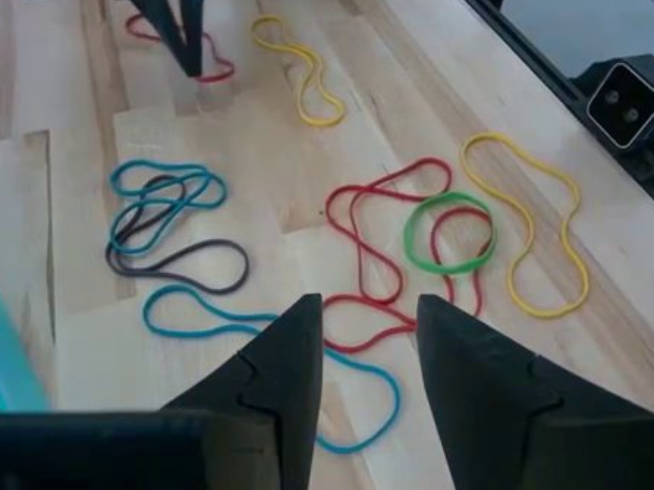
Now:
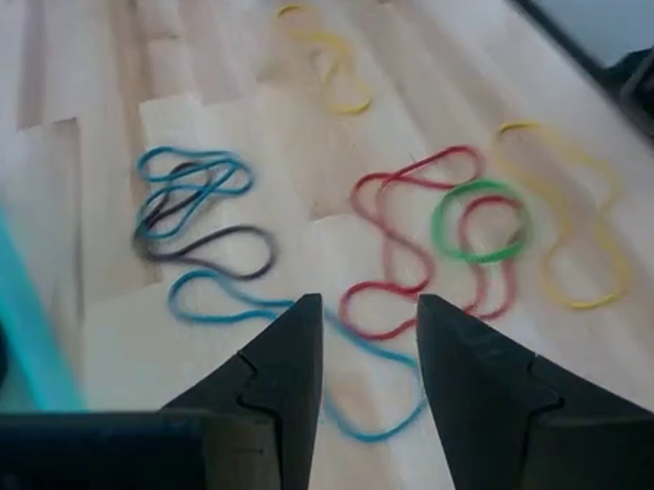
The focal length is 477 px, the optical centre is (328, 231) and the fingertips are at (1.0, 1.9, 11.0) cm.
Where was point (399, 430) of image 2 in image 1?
[373, 441]
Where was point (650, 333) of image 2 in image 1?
[611, 340]
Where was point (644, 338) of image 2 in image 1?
[606, 345]
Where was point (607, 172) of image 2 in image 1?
[571, 184]
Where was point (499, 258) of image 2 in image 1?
[469, 269]
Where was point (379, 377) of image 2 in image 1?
[352, 389]
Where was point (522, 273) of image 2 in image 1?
[490, 284]
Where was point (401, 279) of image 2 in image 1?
[373, 291]
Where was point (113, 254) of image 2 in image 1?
[85, 269]
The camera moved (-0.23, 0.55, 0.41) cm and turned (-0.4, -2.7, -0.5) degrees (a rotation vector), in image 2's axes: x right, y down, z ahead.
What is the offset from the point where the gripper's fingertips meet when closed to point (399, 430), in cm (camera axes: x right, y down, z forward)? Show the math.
Match in image 1: (373, 441)
Lens distortion: small
Corrected for the turn = (373, 441) rotated by (0.4, 2.7, 0.5) degrees = (394, 439)
Parallax in y = 439 - 430 = 9 px, too small to triangulate
Estimated depth: about 21.4 cm
Right of the camera = (x - centre x) * depth / focal length = (399 - 328) * 21.4 / 477 = 3.2 cm
Down from the camera = (y - centre y) * depth / focal length = (430 - 231) * 21.4 / 477 = 8.9 cm
From the fingertips = (right, down, depth) - fingertips = (3.2, 8.9, 21.4) - (1.0, 1.9, 11.0) = (2.2, 7.0, 10.4) cm
Would the fingertips close on that exact spot? no
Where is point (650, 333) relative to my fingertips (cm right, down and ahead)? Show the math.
Match in image 1: (611, 340)
Lens distortion: small
Corrected for the turn = (611, 340) rotated by (0.4, 2.7, 0.5) degrees = (641, 342)
Parallax in x = 641 - 650 = -9 px, too small to triangulate
Estimated depth: about 23.6 cm
Right of the camera: about 16.2 cm
Down from the camera: about 5.1 cm
From the fingertips = (right, down, depth) - fingertips = (16.2, 5.1, 23.6) - (1.0, 1.9, 11.0) = (15.2, 3.2, 12.6) cm
Would the fingertips close on that exact spot? no
